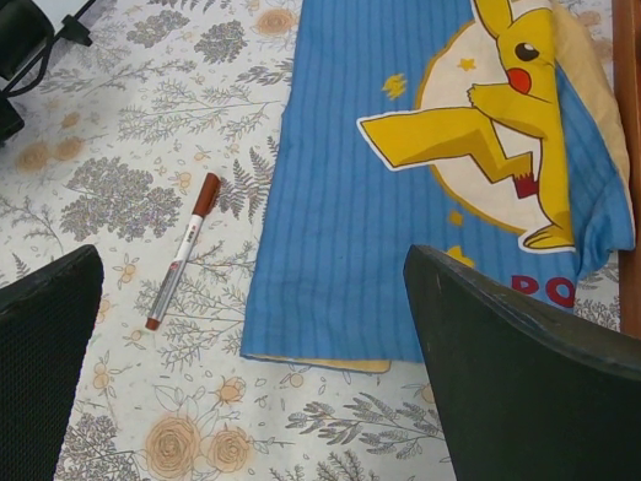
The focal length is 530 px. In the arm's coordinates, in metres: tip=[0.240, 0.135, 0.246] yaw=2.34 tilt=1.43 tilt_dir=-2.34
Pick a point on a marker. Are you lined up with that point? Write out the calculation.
Marker: pixel (184, 253)
Going straight down, the gripper lands at: (350, 406)
Error right in the image ≈ -0.125 m
Error up in the image ≈ 0.124 m
Image right, in the arm's axes = (cos(yaw), sin(yaw)) = (cos(2.34), sin(2.34)) = (-0.696, 0.718)
Image up, in the arm's axes = (-sin(yaw), cos(yaw)) = (-0.718, -0.696)
Move = error right * image right + error up * image up = -0.125 * (-0.696, 0.718) + 0.124 * (-0.718, -0.696) = (-0.002, -0.176) m
Goal = tip + move = (0.240, 0.135) + (-0.002, -0.176) = (0.238, -0.041) m
Distance to move = sqrt((-0.002)^2 + (-0.176)^2) = 0.176 m
Lined up (within 0.02 m)? 0.176 >= 0.02, so no
